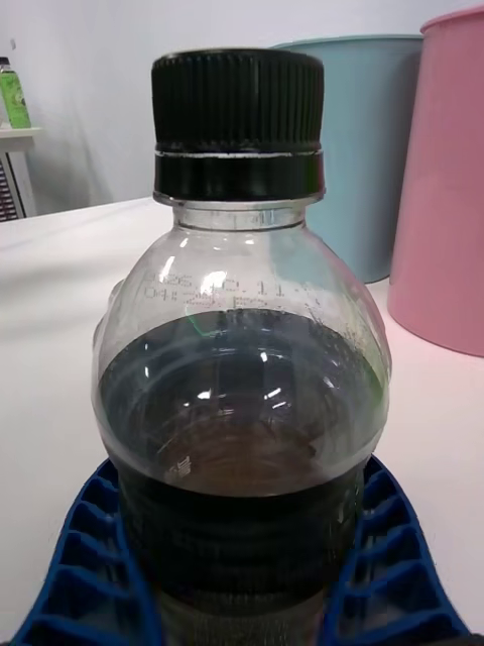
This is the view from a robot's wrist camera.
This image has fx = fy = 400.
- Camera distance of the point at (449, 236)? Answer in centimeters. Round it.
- Maybe 28 cm.
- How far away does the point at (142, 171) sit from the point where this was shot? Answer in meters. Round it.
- The depth is 1.09 m.
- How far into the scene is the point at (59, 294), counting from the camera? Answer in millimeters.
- Close to 428 mm.
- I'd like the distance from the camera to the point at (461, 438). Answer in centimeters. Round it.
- Roughly 23 cm from the viewpoint.
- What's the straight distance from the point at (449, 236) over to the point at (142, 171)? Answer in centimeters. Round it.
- That's roughly 98 cm.
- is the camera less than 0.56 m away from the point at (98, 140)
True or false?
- false
